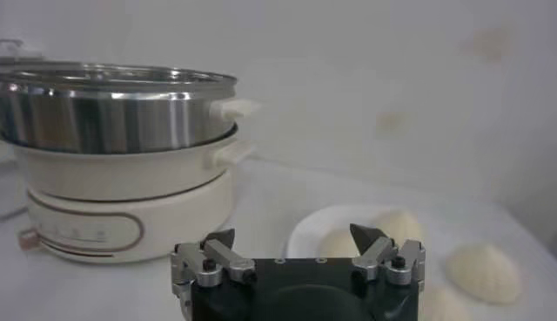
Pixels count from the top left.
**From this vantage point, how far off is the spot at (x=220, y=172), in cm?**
39.1cm.

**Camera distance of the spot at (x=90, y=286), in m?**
0.315m.

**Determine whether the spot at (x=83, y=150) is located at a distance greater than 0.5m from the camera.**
No.

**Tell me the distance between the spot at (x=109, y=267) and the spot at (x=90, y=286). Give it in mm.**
31mm.

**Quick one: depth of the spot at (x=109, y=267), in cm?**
34.4cm.

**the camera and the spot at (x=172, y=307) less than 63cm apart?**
Yes.

